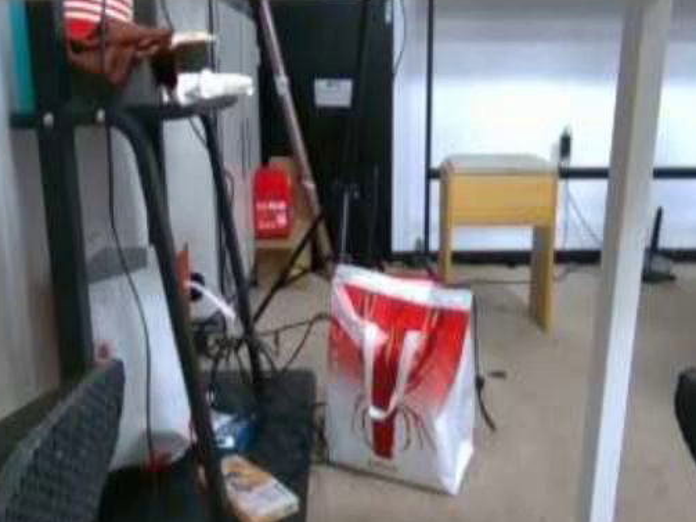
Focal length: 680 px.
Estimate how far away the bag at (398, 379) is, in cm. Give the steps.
Physical span ~ 29.1 cm
Opposite edges: (328, 376), (473, 384)
Span in the image = sqrt((473 - 328)**2 + (384 - 376)**2) = 145 px
Depth = focal length * physical span / span in the image = 680 * 29.1 / 145 = 136.5 cm
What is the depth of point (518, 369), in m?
1.906
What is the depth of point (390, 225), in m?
2.868
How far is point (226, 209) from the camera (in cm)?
149.5
